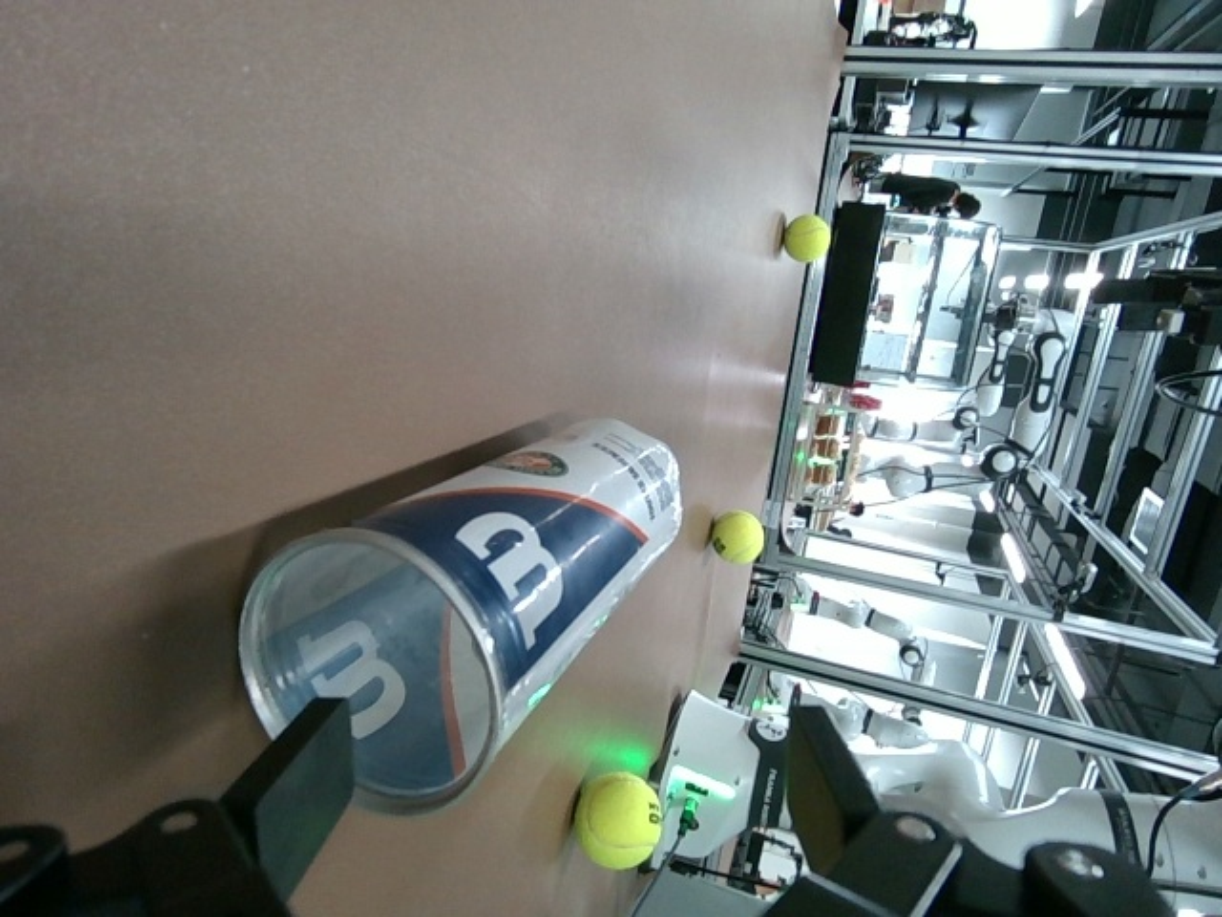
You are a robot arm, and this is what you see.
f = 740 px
> the ball at (617, 820) how wide
Reply in plain English.
I'd say 6.3 centimetres.
> Is the can at (358, 621) or is the ball at (617, 820) the farther one from the camera? Reply in plain English.
That's the ball.
> what is distance between the ball at (617, 820) and the can at (358, 621)
Reply in plain English.
It's about 37.4 centimetres.
